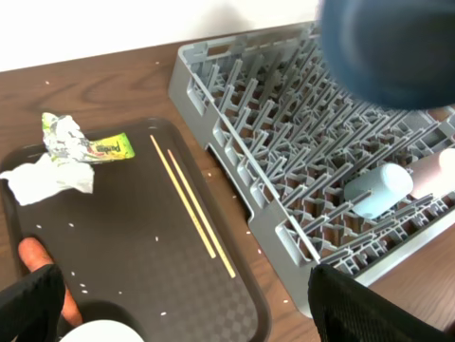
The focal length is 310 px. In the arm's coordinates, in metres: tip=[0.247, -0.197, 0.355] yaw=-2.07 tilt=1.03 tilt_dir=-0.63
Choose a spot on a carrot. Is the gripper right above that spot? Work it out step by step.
Carrot: at (35, 256)
Where the gripper would land: below the image
Error right in the image ≈ -0.130 m
Error up in the image ≈ 0.093 m
Image right, in the arm's axes = (cos(yaw), sin(yaw)) = (cos(-2.07), sin(-2.07)) = (-0.479, -0.878)
Image up, in the arm's axes = (-sin(yaw), cos(yaw)) = (0.878, -0.479)
Move = error right × image right + error up × image up = -0.130 × (-0.479, -0.878) + 0.093 × (0.878, -0.479) = (0.144, 0.070) m
Target = tip + move = (0.247, -0.197) + (0.144, 0.070) = (0.391, -0.127) m
Distance to move = √(0.144² + 0.070²) = 0.160 m
Lined up (within 0.02 m)? 0.160 ≥ 0.02, so no
